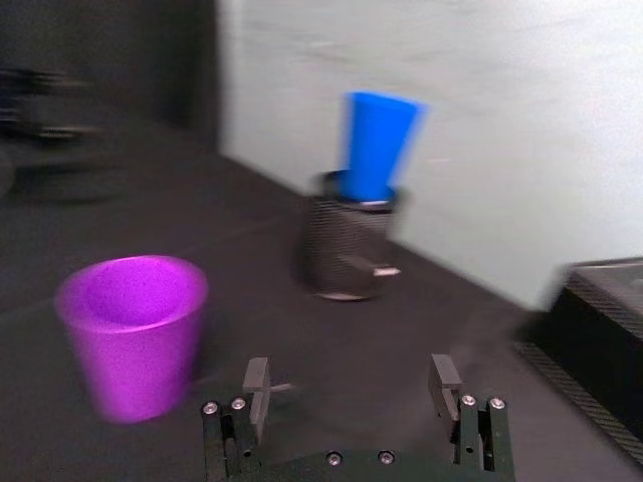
Depth comparison between the point at (154, 88) and the point at (184, 213): which is farther?
Answer:
point at (154, 88)
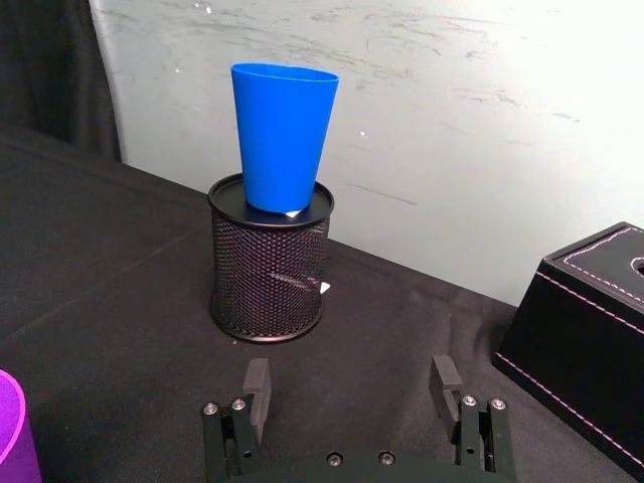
Depth comparison between the point at (102, 265) and the point at (141, 34): which is farther?
Answer:
point at (141, 34)
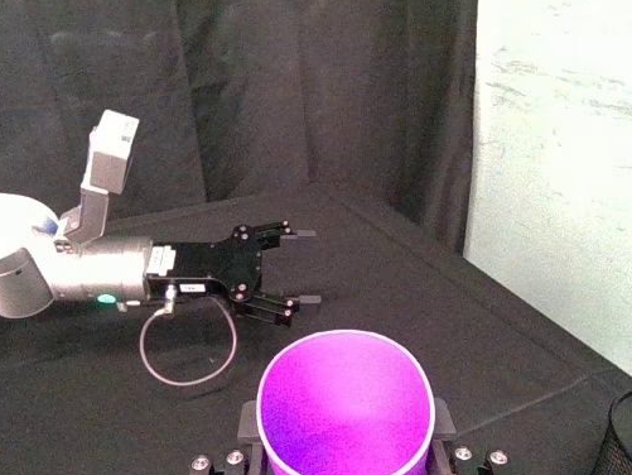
Depth comparison between the point at (317, 436) and the point at (255, 293): which is farther?
Answer:
point at (255, 293)
